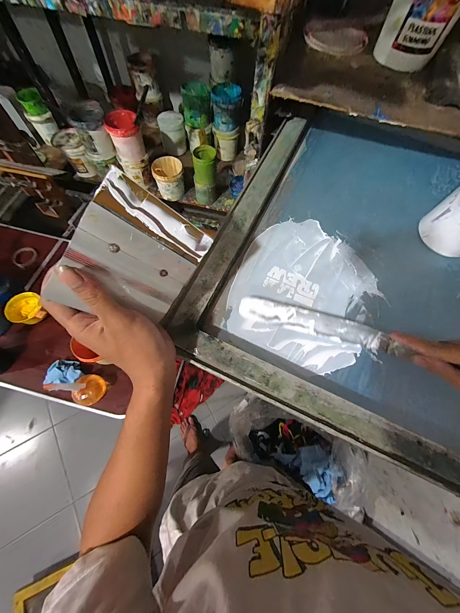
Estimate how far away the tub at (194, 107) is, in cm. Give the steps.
Edges: (194, 80), (197, 128)
Physical size: about 20.5 cm
Size in the image = sqrt((197 - 194)^2 + (128 - 80)^2) = 48 px
Focal length: about 230 px
Depth = focal length * physical size / size in the image = 230 * 20.5 / 48 = 98.2 cm
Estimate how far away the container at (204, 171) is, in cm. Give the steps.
Edges: (204, 144), (205, 205)
Physical size: about 24.7 cm
Size in the image = sqrt((205 - 204)^2 + (205 - 144)^2) = 61 px
Depth = focal length * physical size / size in the image = 230 * 24.7 / 61 = 93.1 cm
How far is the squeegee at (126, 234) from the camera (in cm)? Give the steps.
Edges: (157, 198), (81, 311)
Physical size: about 12.6 cm
Size in the image = sqrt((157 - 81)^2 + (311 - 198)^2) = 136 px
Depth = focal length * physical size / size in the image = 230 * 12.6 / 136 = 21.3 cm
